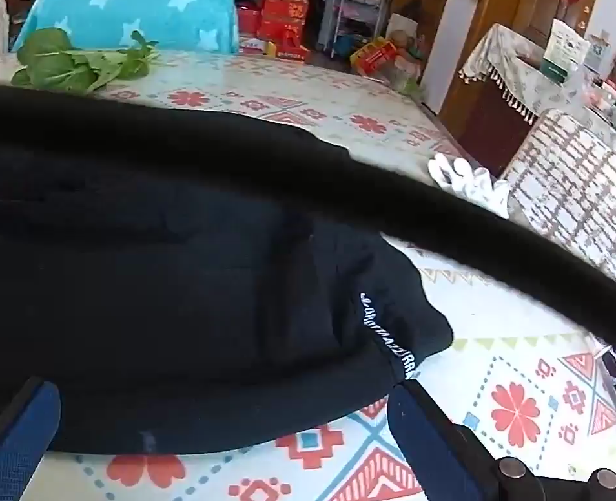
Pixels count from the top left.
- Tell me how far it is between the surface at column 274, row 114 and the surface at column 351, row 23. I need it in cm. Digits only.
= 370.7
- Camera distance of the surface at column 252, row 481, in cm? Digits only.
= 17.6
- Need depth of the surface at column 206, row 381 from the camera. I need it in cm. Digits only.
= 19.7
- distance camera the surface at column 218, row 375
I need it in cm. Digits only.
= 20.3
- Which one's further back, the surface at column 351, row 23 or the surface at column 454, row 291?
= surface at column 351, row 23
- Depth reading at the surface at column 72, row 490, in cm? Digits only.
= 14.1
